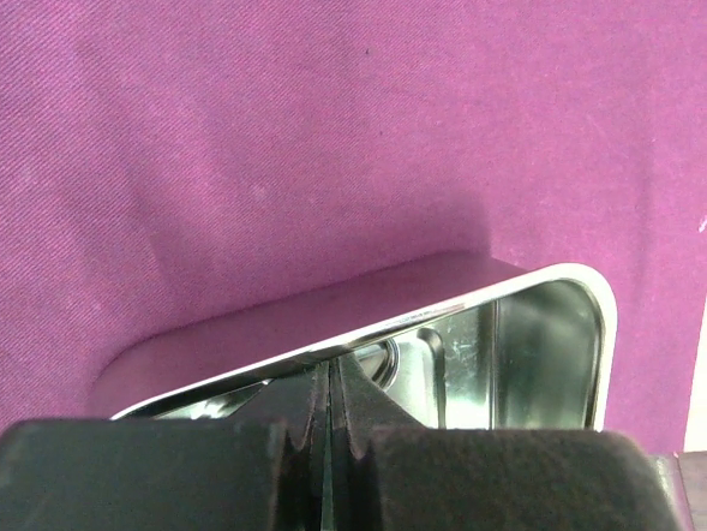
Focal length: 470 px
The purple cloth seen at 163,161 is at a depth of 11.7cm.
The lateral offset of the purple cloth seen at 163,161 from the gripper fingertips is 4.1cm to the left.
